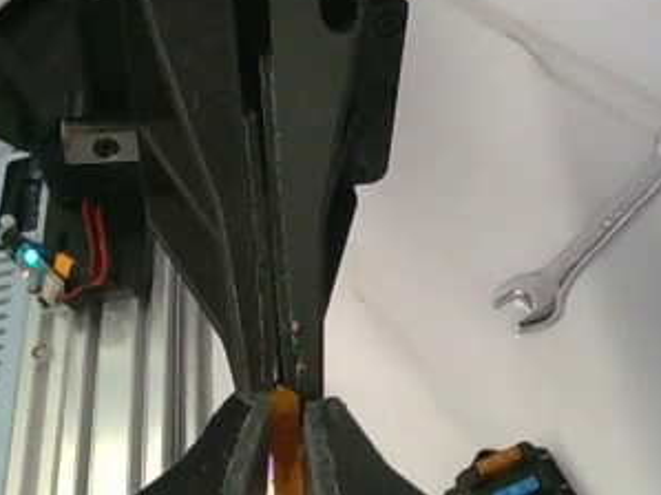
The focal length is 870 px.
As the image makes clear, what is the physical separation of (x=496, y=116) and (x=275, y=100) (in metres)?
0.39

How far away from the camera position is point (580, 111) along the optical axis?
514 mm

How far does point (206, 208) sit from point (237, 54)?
1.21 inches

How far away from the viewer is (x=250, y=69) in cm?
16.1

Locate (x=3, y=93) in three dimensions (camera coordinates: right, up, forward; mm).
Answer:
(-175, 82, 464)

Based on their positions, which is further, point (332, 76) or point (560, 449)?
point (560, 449)

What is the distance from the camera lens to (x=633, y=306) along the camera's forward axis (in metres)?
0.43

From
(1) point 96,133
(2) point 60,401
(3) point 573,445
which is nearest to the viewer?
(1) point 96,133

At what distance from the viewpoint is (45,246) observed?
529mm

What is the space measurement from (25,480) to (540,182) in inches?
12.68

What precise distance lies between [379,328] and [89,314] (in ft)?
0.57

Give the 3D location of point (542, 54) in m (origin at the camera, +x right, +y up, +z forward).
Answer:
(0.131, 0.119, 0.550)

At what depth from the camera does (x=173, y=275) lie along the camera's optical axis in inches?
20.09

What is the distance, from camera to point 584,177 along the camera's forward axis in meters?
0.48

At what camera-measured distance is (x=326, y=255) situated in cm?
16.5

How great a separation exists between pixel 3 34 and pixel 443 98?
25.8cm

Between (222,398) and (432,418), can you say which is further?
(222,398)

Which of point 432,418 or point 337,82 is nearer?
point 337,82

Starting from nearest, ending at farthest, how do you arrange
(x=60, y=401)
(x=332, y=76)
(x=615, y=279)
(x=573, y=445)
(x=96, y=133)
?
(x=332, y=76), (x=96, y=133), (x=573, y=445), (x=615, y=279), (x=60, y=401)

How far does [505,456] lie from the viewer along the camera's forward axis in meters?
0.36

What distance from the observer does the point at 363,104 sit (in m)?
0.19

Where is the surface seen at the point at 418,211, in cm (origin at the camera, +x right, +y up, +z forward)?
(5.0, 2.0, 49.6)

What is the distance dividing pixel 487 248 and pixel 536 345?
0.215ft
